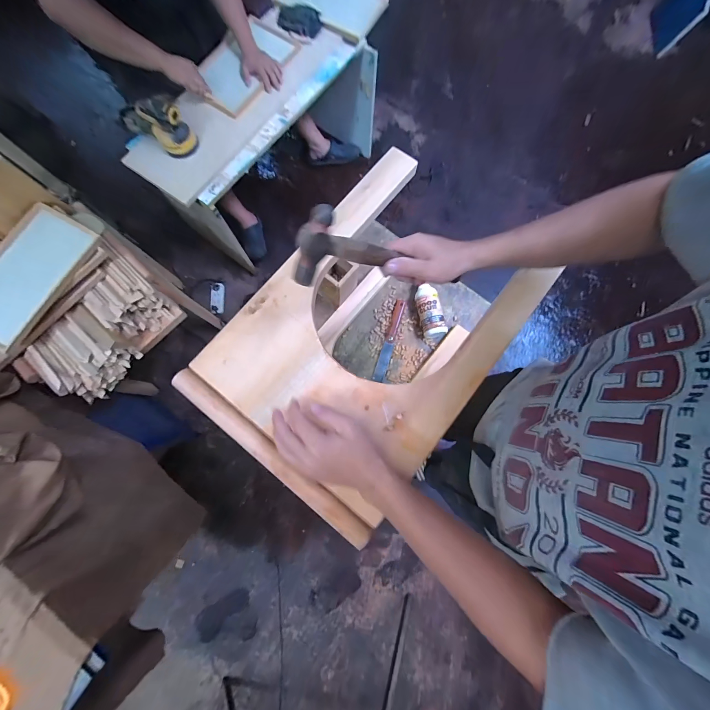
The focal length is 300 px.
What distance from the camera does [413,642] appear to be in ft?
4.22

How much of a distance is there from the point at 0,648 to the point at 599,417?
1039 mm

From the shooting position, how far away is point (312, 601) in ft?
4.25

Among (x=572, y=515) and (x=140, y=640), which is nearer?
(x=572, y=515)

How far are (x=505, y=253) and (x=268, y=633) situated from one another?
174.7 cm

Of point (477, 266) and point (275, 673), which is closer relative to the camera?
point (477, 266)

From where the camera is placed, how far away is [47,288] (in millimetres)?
890

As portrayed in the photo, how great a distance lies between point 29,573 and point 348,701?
4.587 ft

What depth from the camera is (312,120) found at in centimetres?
159.4

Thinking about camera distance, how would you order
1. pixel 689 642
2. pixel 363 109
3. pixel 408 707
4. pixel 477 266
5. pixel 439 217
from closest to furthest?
pixel 689 642, pixel 477 266, pixel 408 707, pixel 363 109, pixel 439 217

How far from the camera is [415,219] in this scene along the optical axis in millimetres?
1742

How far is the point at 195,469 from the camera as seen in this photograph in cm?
133.5

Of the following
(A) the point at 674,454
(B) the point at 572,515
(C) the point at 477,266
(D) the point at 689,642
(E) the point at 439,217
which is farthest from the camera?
(E) the point at 439,217

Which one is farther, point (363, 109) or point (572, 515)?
point (363, 109)

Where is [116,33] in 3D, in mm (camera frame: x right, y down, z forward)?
(-737, -992, 930)

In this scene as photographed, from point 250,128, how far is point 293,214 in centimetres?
65.0

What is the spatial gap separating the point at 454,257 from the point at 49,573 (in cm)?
96.8

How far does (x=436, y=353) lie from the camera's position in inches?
37.57

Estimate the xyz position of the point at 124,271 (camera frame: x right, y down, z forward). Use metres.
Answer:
(-0.737, -0.267, 0.961)

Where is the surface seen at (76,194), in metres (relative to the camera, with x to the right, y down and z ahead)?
(-1.281, -0.738, 1.386)

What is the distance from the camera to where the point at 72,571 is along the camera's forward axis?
63.5cm

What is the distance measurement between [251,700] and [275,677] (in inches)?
4.98

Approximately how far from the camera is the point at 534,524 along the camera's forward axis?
31.0 cm
